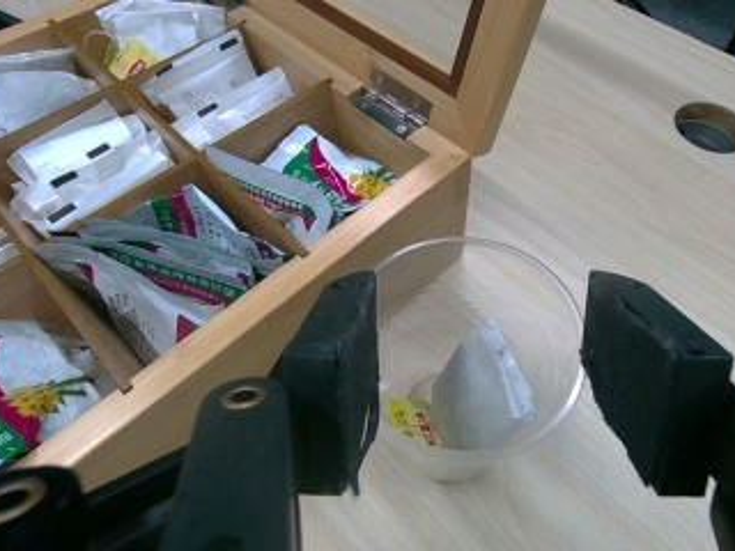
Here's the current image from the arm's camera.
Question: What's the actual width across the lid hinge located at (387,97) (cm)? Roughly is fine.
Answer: 2

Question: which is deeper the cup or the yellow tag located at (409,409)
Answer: yellow tag

